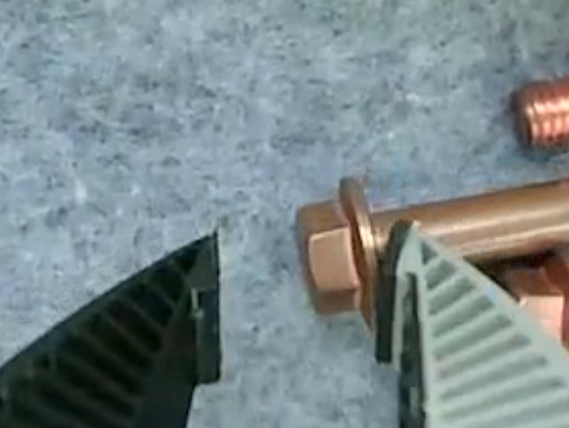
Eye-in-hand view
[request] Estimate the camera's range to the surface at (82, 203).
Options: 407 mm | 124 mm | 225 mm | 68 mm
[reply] 124 mm
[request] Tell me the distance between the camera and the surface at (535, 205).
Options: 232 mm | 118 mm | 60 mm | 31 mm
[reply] 118 mm
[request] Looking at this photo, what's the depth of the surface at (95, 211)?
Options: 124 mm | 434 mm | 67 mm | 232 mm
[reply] 124 mm
